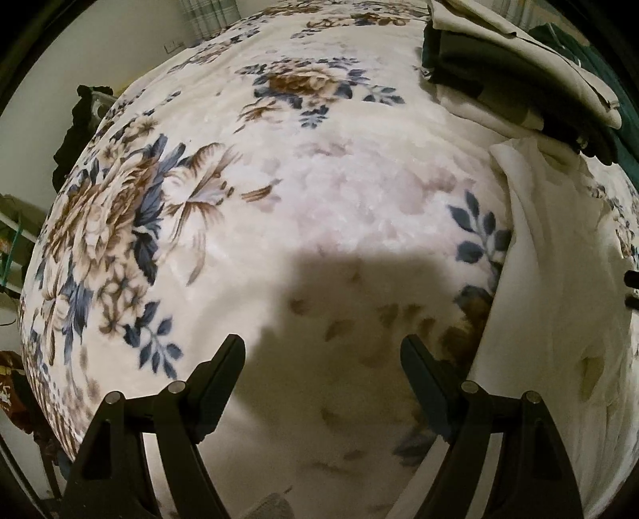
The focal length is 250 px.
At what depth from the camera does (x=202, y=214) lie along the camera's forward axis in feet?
0.597

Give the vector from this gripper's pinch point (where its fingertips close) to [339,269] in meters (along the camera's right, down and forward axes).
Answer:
(0.011, -0.035, 0.031)

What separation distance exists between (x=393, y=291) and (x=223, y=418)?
142mm

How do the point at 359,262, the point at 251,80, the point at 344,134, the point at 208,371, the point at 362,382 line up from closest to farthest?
the point at 208,371 → the point at 362,382 → the point at 359,262 → the point at 344,134 → the point at 251,80

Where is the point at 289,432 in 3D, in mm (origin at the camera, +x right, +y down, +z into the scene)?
(-21, 102, 128)

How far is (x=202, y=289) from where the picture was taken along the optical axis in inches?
6.36

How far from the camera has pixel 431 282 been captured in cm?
15.5

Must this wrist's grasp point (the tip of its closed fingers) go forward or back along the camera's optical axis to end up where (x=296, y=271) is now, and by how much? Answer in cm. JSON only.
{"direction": "forward", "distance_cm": 3.2}

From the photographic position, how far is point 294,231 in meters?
0.171

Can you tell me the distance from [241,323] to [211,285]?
37mm

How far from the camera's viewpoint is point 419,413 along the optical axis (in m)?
0.128

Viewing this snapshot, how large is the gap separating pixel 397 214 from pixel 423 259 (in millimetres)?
39

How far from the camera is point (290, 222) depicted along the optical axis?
174 millimetres

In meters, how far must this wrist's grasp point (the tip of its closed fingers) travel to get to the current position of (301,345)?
0.023

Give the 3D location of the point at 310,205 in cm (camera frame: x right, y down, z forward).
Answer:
(-0.9, -4.9, 17.8)

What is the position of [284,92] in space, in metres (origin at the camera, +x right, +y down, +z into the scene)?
(-0.045, -0.209, 0.229)

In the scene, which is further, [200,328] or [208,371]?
[200,328]

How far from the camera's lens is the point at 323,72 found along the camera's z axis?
243 mm

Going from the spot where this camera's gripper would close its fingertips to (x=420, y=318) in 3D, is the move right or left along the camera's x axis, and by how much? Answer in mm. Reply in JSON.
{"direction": "right", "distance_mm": 64}

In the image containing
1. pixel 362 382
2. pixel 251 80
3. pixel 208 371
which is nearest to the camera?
pixel 208 371

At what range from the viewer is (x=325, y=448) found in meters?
0.124

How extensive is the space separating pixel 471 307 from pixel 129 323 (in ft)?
0.877

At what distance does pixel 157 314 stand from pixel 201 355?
2.03 inches

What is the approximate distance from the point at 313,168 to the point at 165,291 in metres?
0.155

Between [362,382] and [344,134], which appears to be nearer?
[362,382]

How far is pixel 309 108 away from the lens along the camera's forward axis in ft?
0.710

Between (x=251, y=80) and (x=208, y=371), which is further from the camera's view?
(x=251, y=80)
